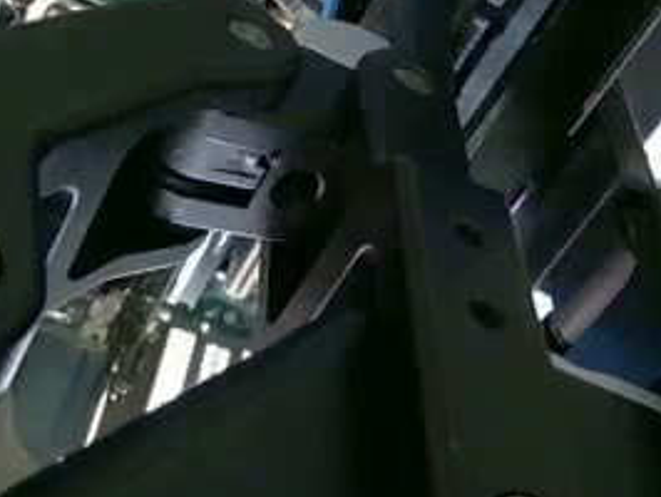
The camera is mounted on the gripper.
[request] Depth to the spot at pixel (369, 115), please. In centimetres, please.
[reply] 10.5
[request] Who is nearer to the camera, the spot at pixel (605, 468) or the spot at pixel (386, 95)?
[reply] spot at pixel (605, 468)
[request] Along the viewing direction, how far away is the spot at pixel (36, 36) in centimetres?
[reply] 9.5
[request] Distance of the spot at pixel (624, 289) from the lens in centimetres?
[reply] 11.8
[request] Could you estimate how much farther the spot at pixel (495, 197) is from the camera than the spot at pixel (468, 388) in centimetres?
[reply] 2.4
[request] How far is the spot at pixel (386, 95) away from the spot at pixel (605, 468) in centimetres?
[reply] 4.6
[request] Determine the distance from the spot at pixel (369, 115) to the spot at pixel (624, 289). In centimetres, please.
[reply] 3.9
